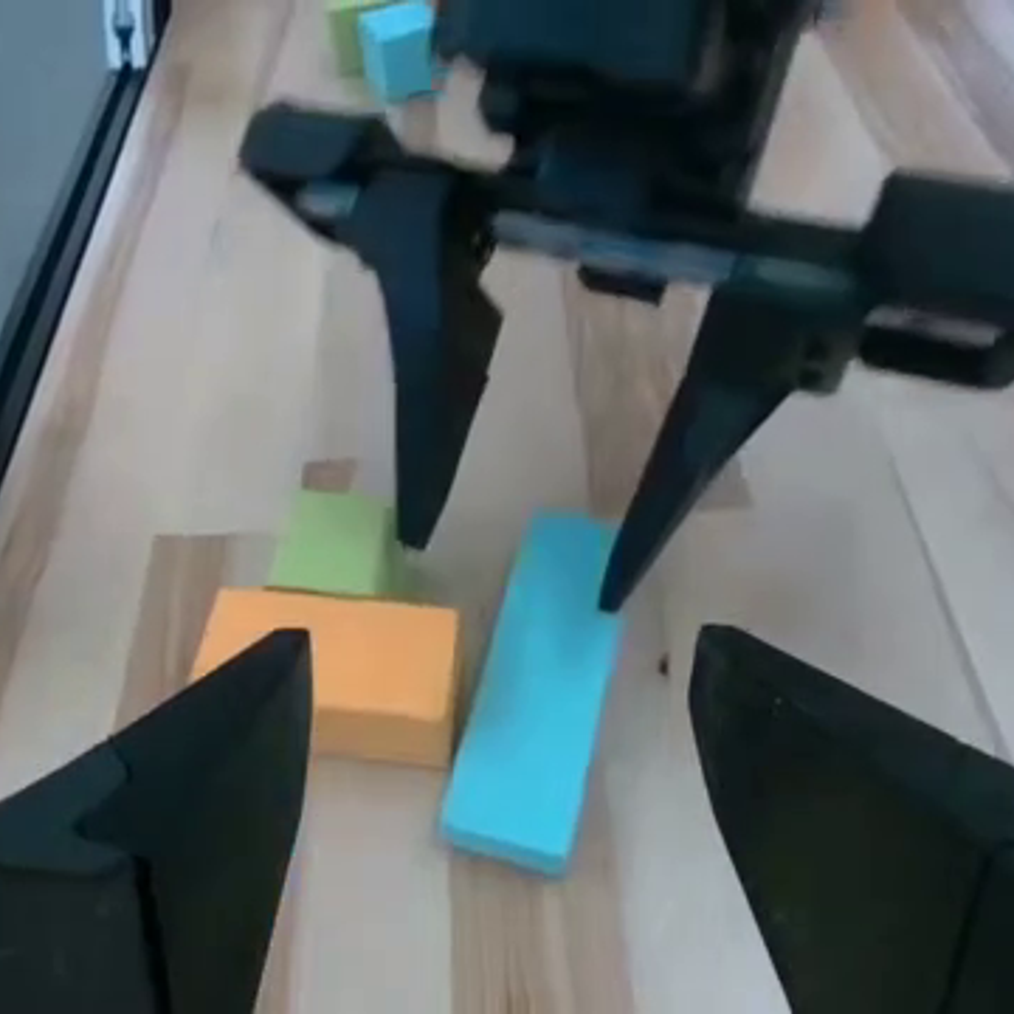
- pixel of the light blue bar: (528,685)
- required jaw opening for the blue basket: not in view
